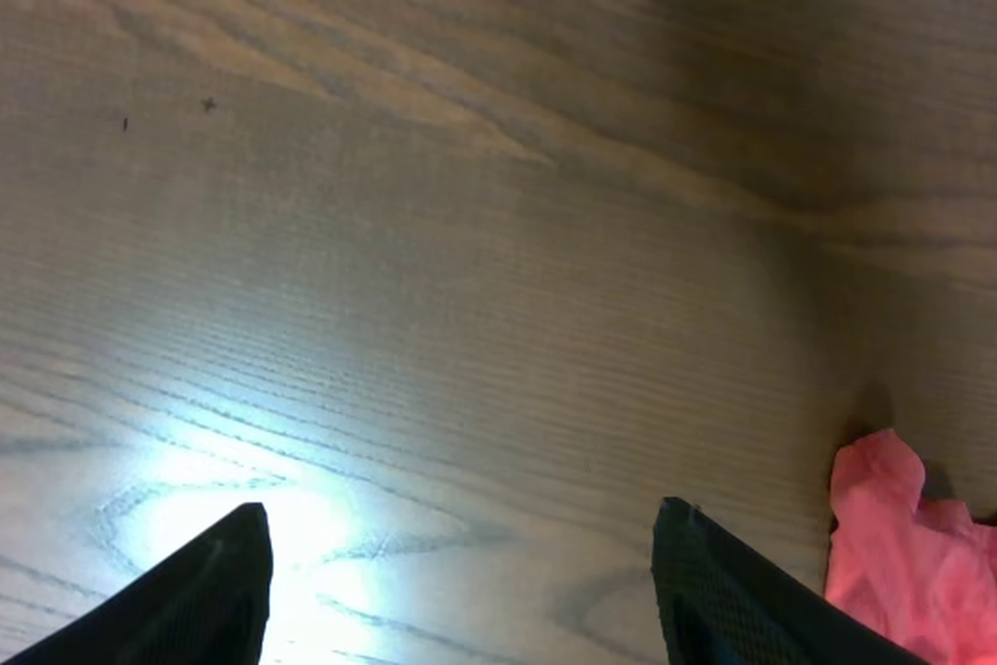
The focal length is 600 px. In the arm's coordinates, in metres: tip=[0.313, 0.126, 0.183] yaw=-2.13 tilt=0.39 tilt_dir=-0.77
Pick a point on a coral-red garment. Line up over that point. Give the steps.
Coral-red garment: at (940, 579)
Where the gripper would land: (424, 383)
Offset right in the image ≈ 0.245 m
Offset up in the image ≈ -0.091 m
Image right, in the arm's axes = (cos(yaw), sin(yaw)) = (cos(-2.13), sin(-2.13)) = (-0.531, -0.848)
Image up, in the arm's axes = (-sin(yaw), cos(yaw)) = (0.848, -0.531)
Move = offset right * image right + offset up * image up = 0.245 * (-0.531, -0.848) + (-0.091) * (0.848, -0.531) = (-0.207, -0.159) m
New position = tip + move = (0.313, 0.126) + (-0.207, -0.159) = (0.106, -0.033) m
Distance to move = sqrt((-0.207)^2 + (-0.159)^2) = 0.261 m
Lined up before the move (within 0.02 m)? 0.261 >= 0.02, so no
